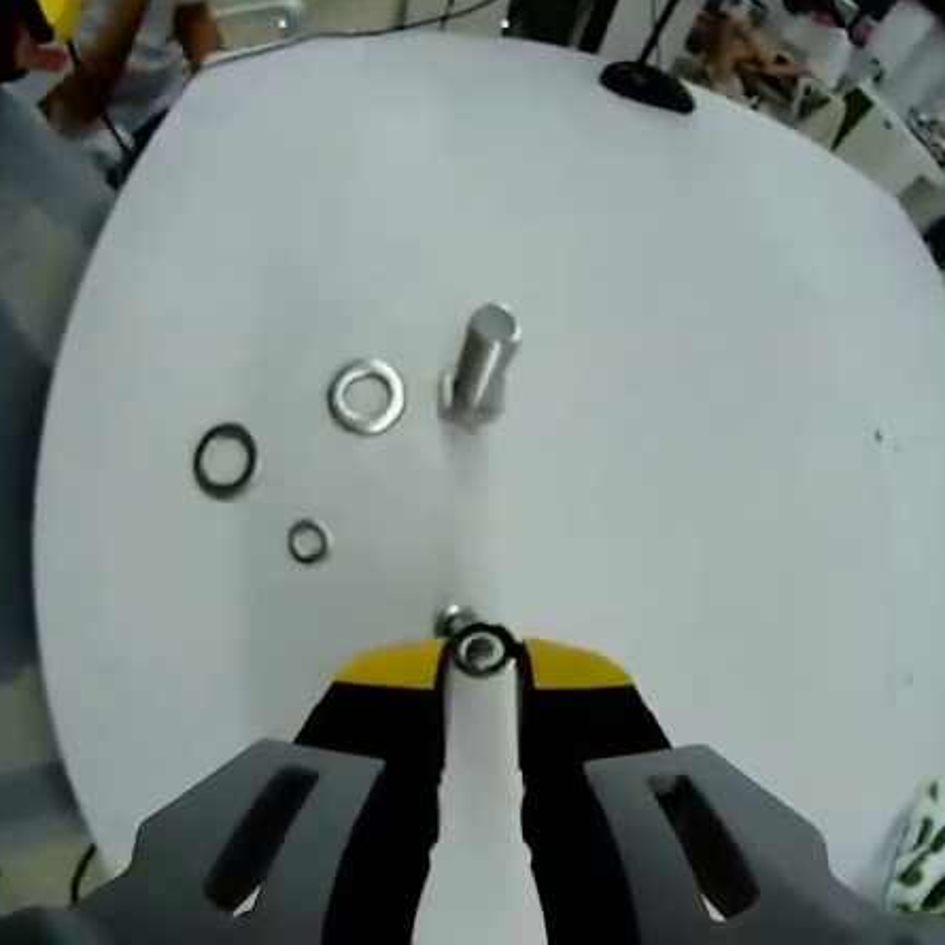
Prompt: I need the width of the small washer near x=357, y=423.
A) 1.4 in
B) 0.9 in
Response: A) 1.4 in

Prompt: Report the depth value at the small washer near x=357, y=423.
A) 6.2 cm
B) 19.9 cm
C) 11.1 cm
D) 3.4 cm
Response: B) 19.9 cm

